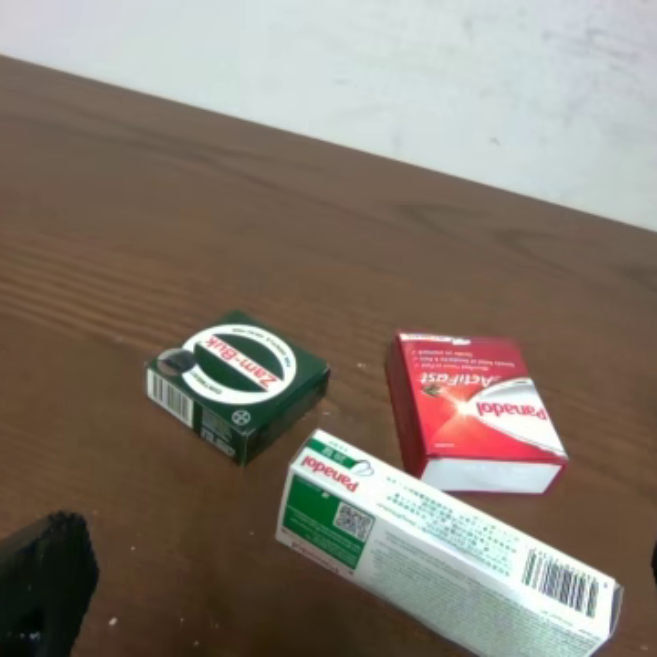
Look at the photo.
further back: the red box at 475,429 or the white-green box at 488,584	the red box
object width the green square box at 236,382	0.065 m
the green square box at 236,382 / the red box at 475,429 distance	0.115 m
